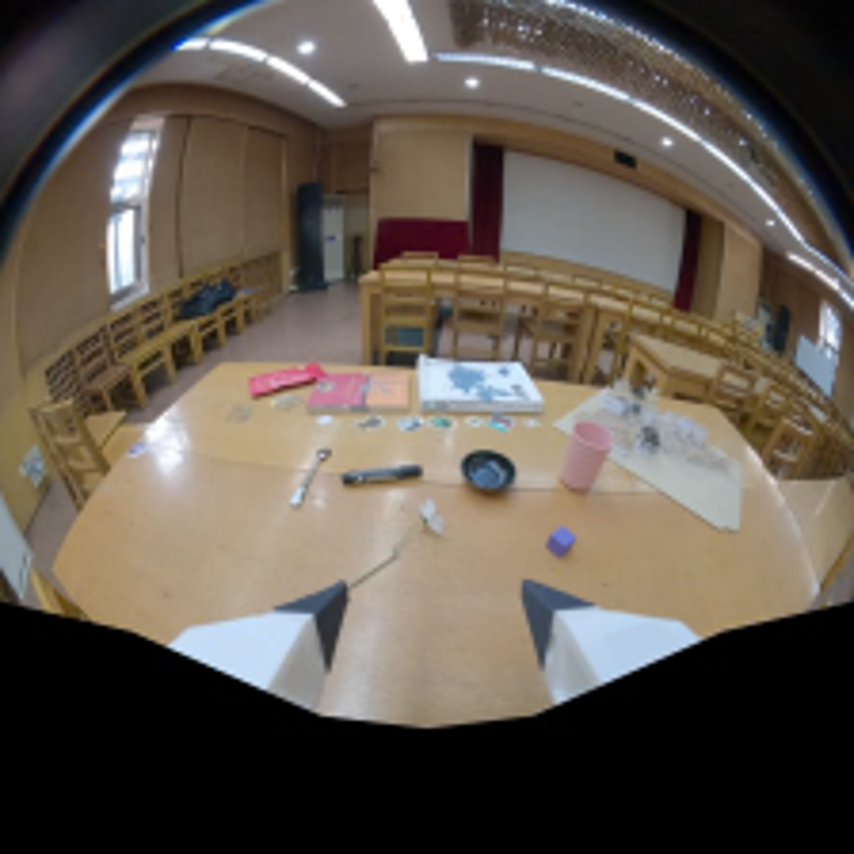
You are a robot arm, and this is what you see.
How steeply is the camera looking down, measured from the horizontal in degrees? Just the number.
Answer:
35
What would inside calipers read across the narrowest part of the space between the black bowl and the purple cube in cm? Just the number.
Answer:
11.7
